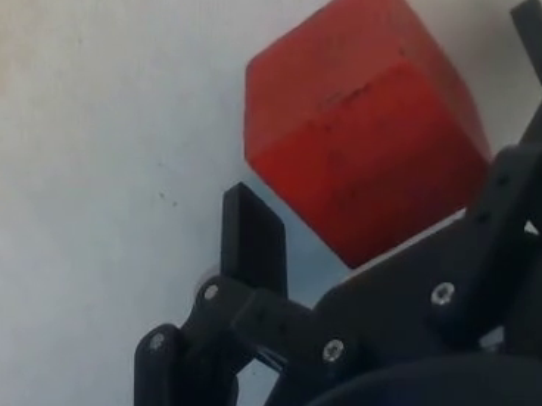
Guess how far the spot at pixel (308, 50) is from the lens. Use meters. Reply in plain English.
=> Around 0.240 m.
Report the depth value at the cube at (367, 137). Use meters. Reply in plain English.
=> Close to 0.219 m.
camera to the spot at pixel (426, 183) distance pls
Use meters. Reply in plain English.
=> The spot at pixel (426, 183) sits about 0.228 m away.
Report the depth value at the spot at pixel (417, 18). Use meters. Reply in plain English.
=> The spot at pixel (417, 18) sits about 0.251 m away.
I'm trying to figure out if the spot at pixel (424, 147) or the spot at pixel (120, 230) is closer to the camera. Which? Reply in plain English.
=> The nearer one is the spot at pixel (424, 147).
